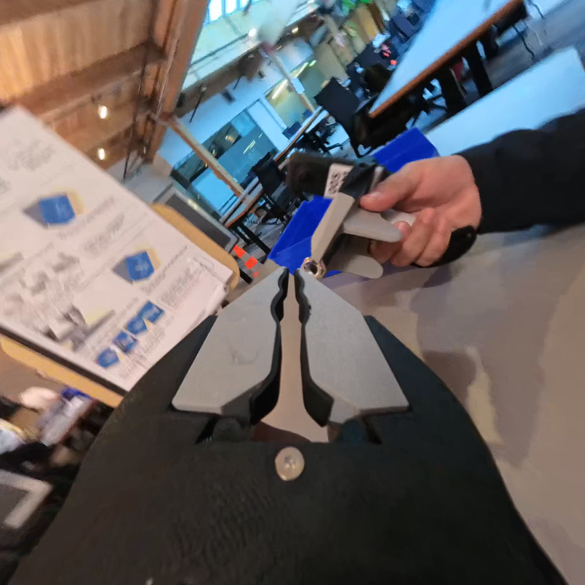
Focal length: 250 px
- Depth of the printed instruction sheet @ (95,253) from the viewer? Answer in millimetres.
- Approximately 421 mm.
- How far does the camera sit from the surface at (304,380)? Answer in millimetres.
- Looks like 74 mm.
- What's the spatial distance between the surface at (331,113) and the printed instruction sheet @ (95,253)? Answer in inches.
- ~91 in
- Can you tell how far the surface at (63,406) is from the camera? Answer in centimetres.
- 207 cm.
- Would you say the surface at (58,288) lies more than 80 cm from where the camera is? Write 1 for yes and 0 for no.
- 0
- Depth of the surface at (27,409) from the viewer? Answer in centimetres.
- It's roughly 240 cm from the lens.
